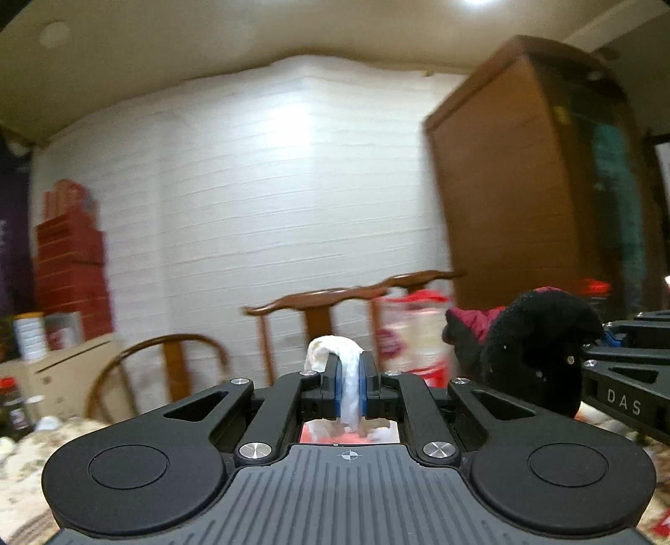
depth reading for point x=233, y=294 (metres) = 1.33
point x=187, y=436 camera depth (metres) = 0.06
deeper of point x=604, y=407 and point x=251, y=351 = point x=251, y=351
